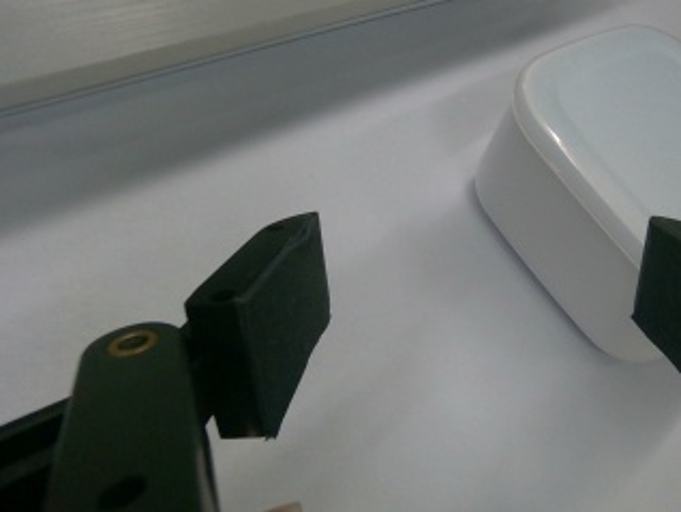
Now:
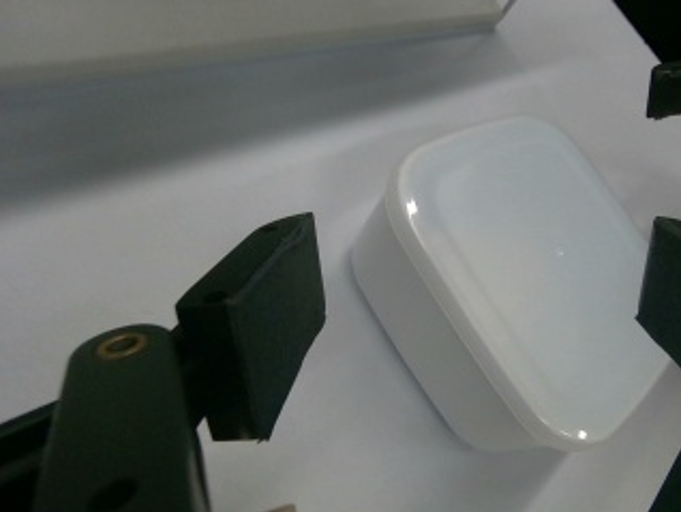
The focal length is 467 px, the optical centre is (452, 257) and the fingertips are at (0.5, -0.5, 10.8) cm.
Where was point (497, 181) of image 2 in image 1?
[617, 85]
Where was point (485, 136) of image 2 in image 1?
[598, 45]
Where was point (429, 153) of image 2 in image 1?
[548, 63]
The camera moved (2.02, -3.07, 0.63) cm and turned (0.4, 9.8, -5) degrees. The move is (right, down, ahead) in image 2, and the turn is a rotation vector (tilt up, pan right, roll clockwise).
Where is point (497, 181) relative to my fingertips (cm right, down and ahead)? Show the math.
Same point in image 1: (617, 85)
Lens distortion: small
Without the rotation = (617, 85) rotated by (-0.4, -9.8, 5) degrees = (545, 107)
Shift in y = 107 - 181 = -74 px
Pixels from centre = 107 - 257 = -150 px
Depth = (focal length * move down - pixels from centre * move ahead) / shift = (467 * (-3.07) - (-150) * 0.63) / (-74) = (-1433.69 - (-94.5)) / (-74) = -1339.19 / (-74) = 18.1 cm
Right of the camera = (x - centre x) * depth / focal length = (497 - 452) * 18.1 / 467 = 1.7 cm
Down from the camera = (y - centre y) * depth / focal length = (181 - 257) * 18.1 / 467 = -2.9 cm
From the fingertips = (right, down, depth) - fingertips = (1.7, -2.9, 18.1) - (0.5, -0.5, 10.8) = (1.2, -2.4, 7.3) cm
Between the fingers? no
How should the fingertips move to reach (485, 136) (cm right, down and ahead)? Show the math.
Same point in image 1: (598, 45)
Lens distortion: small
Without the rotation = (598, 45) rotated by (-0.4, -9.8, 5) degrees = (531, 67)
Shift in y = 67 - 136 = -69 px
Pixels from centre = 67 - 257 = -190 px
Depth = (focal length * move down - pixels from centre * move ahead) / shift = (467 * (-3.07) - (-190) * 0.63) / (-69) = (-1433.69 - (-119.7)) / (-69) = -1313.99 / (-69) = 19.0 cm
Right of the camera = (x - centre x) * depth / focal length = (485 - 452) * 19.0 / 467 = 1.3 cm
Down from the camera = (y - centre y) * depth / focal length = (136 - 257) * 19.0 / 467 = -4.9 cm
From the fingertips = (right, down, depth) - fingertips = (1.3, -4.9, 19.0) - (0.5, -0.5, 10.8) = (0.8, -4.4, 8.2) cm
Between the fingers? no
